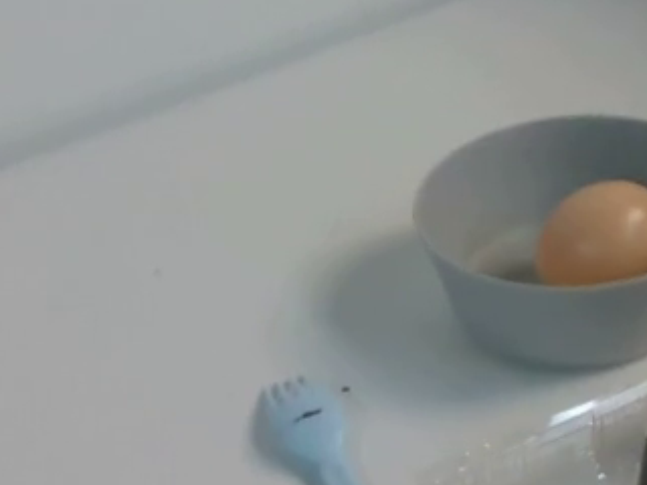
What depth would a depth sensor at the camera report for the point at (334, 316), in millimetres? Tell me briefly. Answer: The camera is 539 millimetres from the point at (334, 316).
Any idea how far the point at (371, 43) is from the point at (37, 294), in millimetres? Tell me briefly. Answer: Roughly 283 millimetres.
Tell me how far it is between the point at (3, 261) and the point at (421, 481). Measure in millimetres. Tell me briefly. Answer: About 286 millimetres apart.
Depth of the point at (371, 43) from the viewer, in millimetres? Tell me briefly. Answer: I'd estimate 770 millimetres.
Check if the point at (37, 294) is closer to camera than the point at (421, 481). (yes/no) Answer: No
